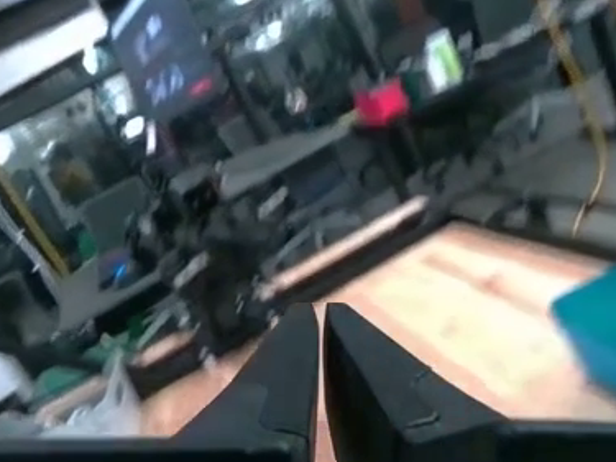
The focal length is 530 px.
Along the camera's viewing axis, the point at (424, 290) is 27.3 in out.
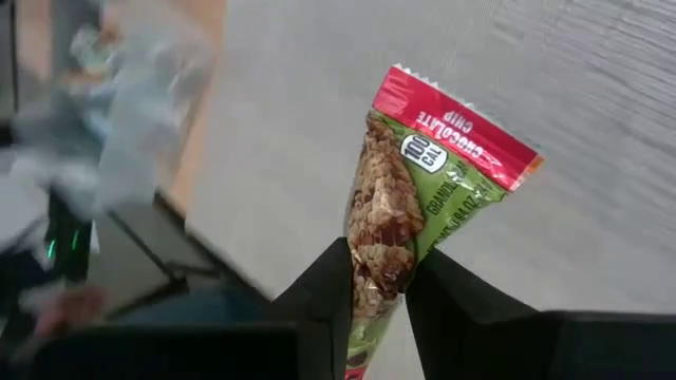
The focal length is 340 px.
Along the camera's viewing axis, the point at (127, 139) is 12.2 in out.
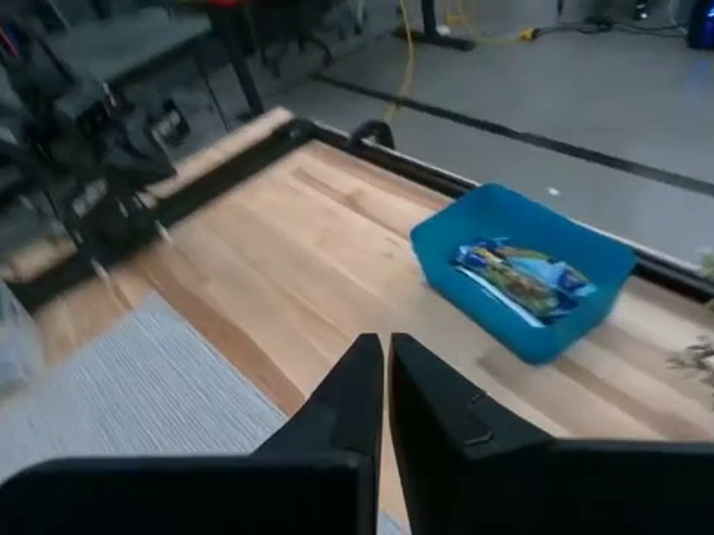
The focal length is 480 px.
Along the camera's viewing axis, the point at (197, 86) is 126.6 in out.
